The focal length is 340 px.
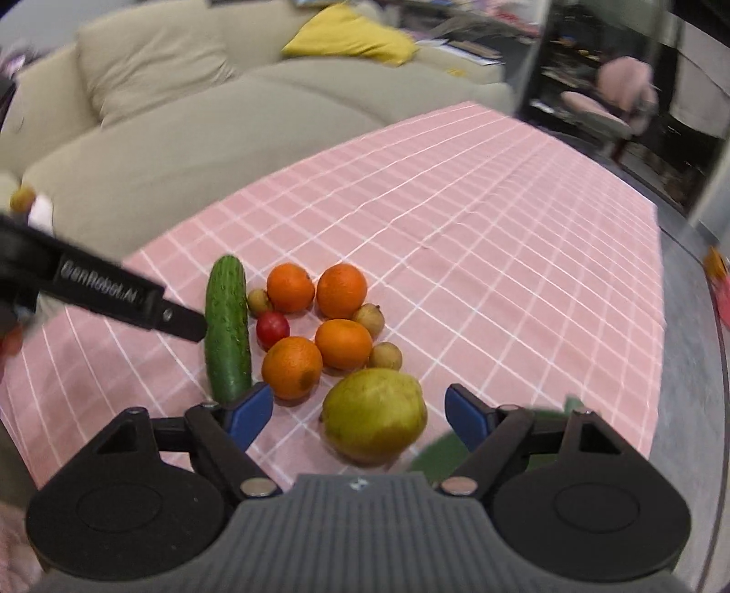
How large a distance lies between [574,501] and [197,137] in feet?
2.207

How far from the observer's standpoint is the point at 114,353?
0.255 meters

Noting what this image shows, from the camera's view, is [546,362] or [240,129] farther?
[240,129]

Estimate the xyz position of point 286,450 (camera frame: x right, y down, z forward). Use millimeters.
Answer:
(-54, 102, 228)

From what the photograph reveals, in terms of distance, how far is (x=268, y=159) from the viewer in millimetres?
497

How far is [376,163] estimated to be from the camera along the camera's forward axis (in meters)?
0.496

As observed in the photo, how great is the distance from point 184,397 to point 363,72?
100.1cm

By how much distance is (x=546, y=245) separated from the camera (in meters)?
0.414

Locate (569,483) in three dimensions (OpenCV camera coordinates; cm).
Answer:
(4.1, 3.4, 5.1)

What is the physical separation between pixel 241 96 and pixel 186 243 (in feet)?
1.735

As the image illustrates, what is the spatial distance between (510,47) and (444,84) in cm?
168.5

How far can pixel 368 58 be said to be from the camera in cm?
96.9

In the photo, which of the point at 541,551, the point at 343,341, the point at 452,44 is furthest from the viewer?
the point at 452,44

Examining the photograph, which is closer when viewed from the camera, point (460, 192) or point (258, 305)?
point (258, 305)

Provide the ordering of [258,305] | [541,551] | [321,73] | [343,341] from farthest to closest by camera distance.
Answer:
[321,73], [258,305], [343,341], [541,551]

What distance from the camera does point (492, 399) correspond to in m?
0.269

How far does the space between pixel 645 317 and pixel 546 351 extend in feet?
0.709

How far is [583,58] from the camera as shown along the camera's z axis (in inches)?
58.69

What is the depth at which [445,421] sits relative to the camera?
254 millimetres

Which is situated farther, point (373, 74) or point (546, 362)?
point (373, 74)

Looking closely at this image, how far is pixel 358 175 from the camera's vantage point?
1.534ft

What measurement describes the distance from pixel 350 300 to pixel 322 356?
0.055 meters

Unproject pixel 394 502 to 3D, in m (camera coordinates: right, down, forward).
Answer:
(0.006, 0.034, 0.052)
